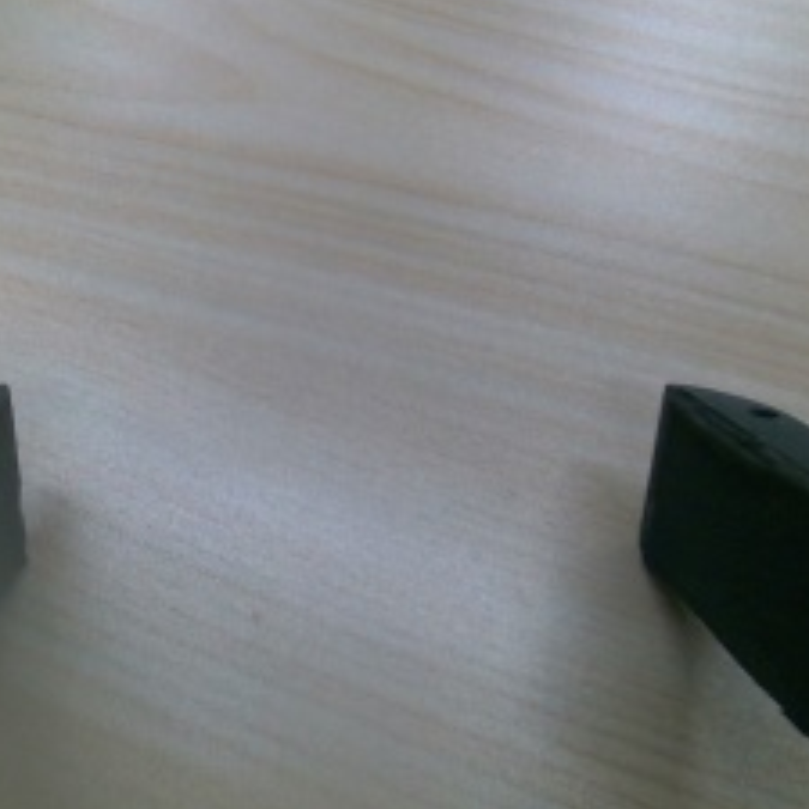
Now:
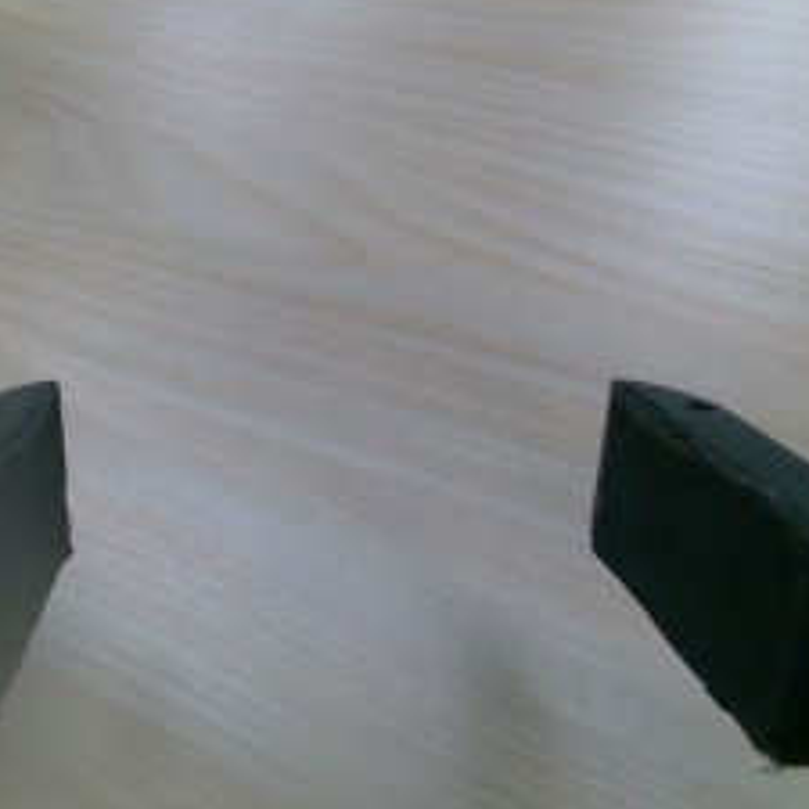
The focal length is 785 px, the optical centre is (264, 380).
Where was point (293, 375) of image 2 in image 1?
[160, 230]
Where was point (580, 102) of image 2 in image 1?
out of view
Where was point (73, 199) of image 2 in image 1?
out of view
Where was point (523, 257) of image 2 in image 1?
[440, 81]
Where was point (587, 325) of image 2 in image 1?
[518, 156]
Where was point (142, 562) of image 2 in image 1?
out of view
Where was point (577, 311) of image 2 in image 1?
[505, 140]
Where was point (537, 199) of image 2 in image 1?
[456, 15]
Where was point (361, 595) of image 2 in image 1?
[245, 487]
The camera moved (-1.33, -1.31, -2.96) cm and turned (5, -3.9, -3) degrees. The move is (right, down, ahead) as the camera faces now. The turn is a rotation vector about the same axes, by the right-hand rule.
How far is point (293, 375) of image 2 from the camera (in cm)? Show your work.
Match in image 1: (160, 230)
Lens distortion: small
With the camera's turn undone = (160, 230) rotated by (-5, 3.9, 3) degrees = (221, 297)
Disparity in y = 297 - 375 = -78 px
Pixels from centre = 297 - 380 = -83 px
Depth = (focal length * move down - pixels from centre * move ahead) / disparity = (785 * (-1.31) - (-83) * (-2.96)) / (-78) = (-1028.35 - 245.68) / (-78) = -1274.03 / (-78) = 16.3 cm
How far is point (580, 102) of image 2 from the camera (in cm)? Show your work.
Match in image 1: out of view, so can't triangulate
Depth: about 20.6 cm
